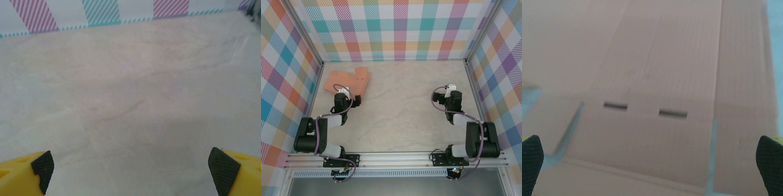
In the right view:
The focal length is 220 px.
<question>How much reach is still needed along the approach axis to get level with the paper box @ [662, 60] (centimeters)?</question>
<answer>12.2 centimeters.</answer>
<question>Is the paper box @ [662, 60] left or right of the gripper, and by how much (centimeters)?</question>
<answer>Right: 1.4 centimeters.</answer>
